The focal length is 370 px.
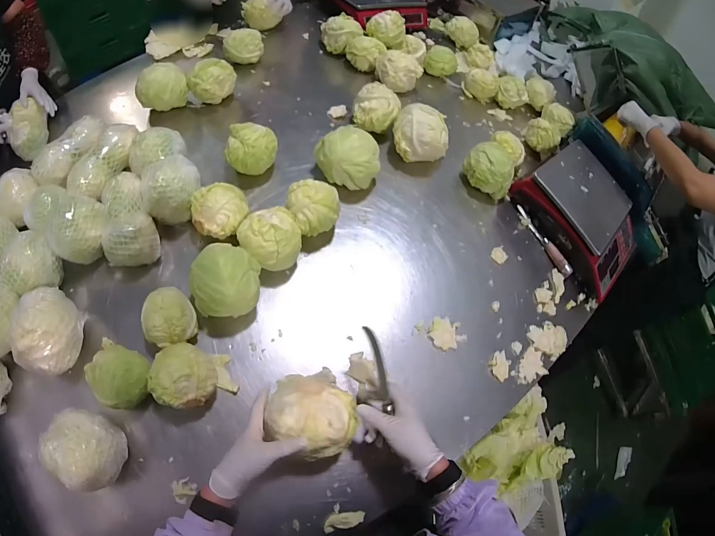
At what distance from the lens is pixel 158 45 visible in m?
0.813

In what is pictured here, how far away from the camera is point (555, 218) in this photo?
0.709 metres

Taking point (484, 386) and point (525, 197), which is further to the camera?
point (525, 197)

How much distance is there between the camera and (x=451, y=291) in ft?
2.181

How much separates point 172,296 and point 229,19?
3.058 feet

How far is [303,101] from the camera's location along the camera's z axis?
822mm

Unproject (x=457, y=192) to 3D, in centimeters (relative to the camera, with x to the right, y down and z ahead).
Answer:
(22.0, -16.2, 77.0)

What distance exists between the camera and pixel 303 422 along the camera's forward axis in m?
0.429

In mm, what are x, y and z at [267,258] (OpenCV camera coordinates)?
(-139, -15, 563)

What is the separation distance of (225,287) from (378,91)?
52.6 cm

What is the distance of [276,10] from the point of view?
2.858ft

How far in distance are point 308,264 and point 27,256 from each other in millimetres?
510

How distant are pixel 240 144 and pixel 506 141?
0.574 metres

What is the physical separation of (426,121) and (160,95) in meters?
0.578

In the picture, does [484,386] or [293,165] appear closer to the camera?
[484,386]

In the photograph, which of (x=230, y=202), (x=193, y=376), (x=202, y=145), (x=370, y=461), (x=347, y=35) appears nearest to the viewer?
(x=193, y=376)

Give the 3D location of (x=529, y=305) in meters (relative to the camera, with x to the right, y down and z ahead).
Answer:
(0.350, 0.070, 0.687)

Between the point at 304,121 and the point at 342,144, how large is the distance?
0.209 metres

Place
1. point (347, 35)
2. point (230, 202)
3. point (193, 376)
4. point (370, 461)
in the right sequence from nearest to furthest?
1. point (193, 376)
2. point (370, 461)
3. point (230, 202)
4. point (347, 35)

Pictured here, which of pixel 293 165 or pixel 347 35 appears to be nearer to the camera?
pixel 293 165

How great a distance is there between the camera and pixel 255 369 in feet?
1.823

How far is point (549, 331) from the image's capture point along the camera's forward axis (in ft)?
2.156

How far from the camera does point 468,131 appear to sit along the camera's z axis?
0.889m
